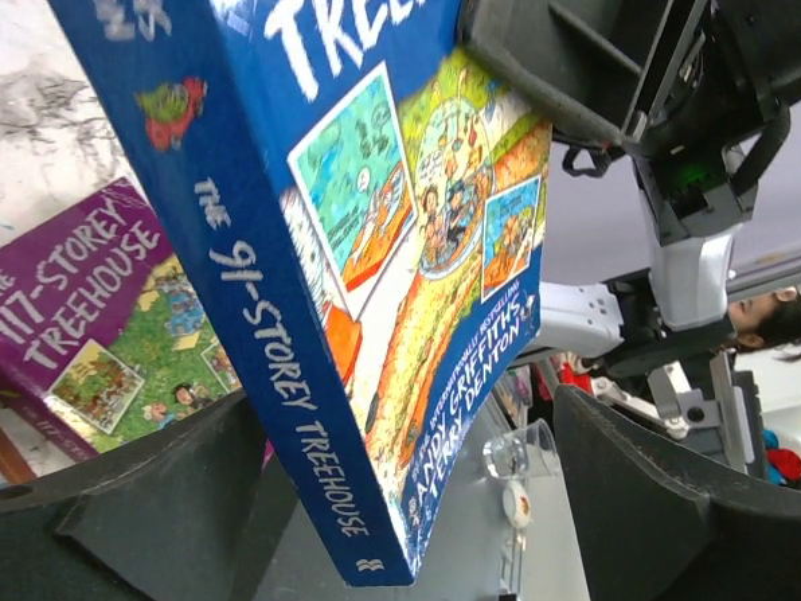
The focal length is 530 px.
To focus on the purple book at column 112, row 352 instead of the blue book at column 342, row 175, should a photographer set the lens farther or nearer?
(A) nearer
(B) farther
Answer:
(B) farther
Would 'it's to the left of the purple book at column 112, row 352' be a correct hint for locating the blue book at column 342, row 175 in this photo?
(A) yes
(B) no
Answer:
(B) no
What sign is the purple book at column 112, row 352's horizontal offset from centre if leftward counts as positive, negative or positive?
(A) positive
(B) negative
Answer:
(A) positive
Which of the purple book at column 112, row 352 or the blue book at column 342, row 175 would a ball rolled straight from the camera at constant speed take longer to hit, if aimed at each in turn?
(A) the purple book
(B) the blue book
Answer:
(A) the purple book
